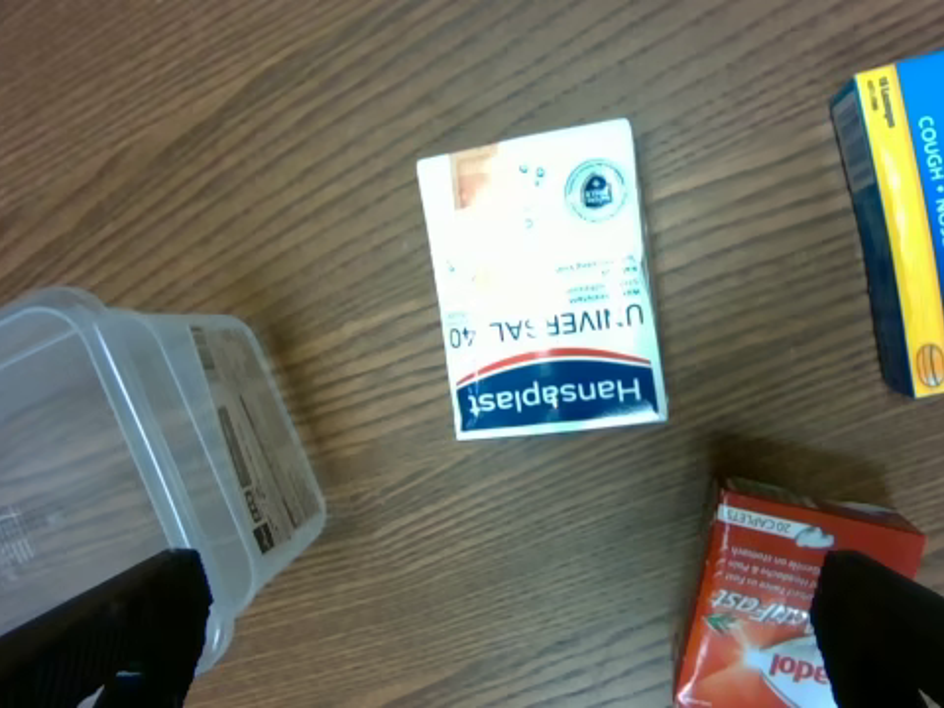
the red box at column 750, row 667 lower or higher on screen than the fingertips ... lower
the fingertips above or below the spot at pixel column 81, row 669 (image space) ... above
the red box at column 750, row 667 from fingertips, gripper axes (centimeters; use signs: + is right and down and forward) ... +9, +13, +9
